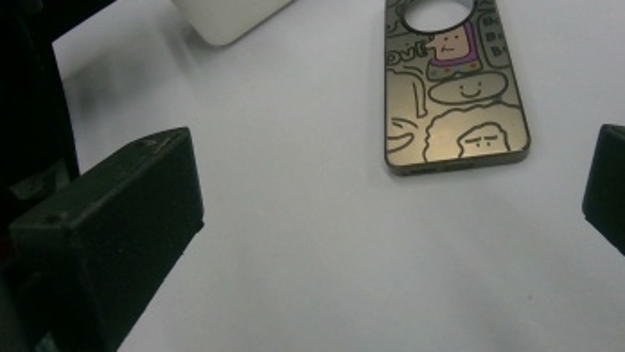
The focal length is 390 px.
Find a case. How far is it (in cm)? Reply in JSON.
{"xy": [451, 69], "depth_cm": 24.2}
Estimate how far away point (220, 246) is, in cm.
23.2
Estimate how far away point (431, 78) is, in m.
0.243
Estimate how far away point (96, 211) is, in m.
0.051
